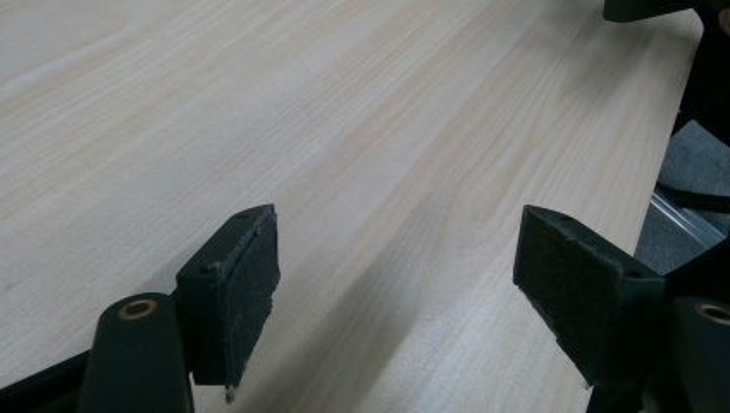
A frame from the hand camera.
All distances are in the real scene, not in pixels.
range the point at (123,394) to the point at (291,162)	10.7 centimeters
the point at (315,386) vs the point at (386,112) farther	the point at (386,112)
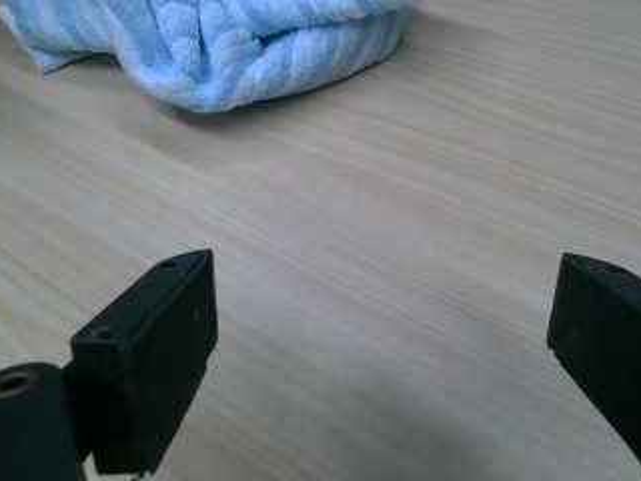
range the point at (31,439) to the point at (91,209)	14.2 centimeters
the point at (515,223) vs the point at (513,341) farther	the point at (515,223)
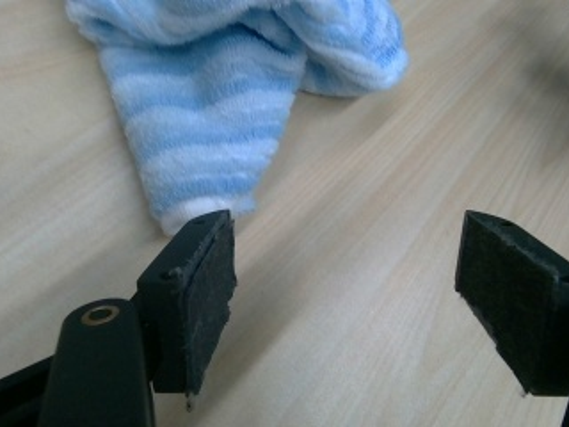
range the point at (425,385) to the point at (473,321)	4.0 centimeters
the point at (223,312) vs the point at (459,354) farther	the point at (459,354)
